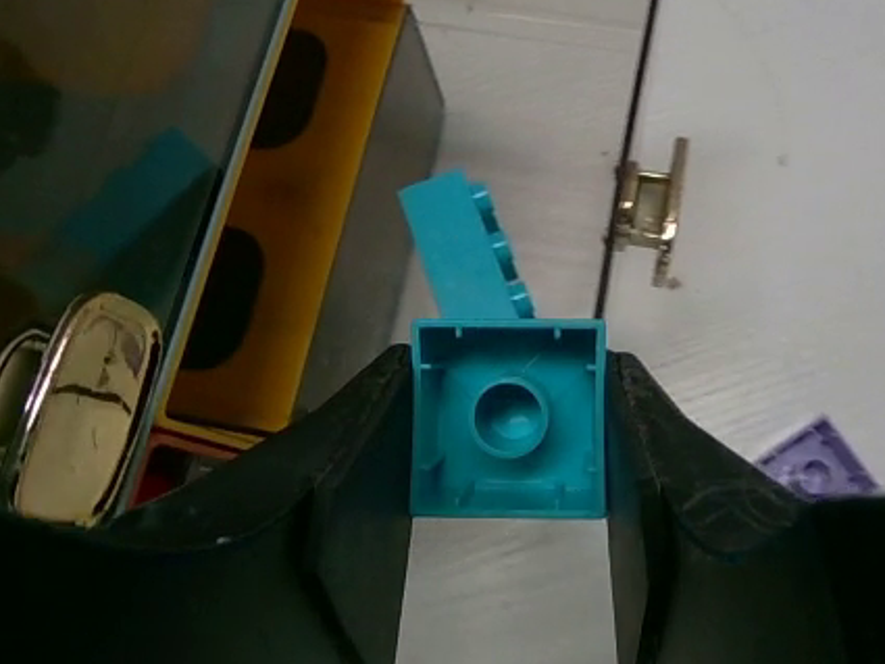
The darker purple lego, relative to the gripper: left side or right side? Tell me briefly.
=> Pretty sure it's right.
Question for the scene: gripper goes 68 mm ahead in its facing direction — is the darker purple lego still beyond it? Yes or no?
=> No.
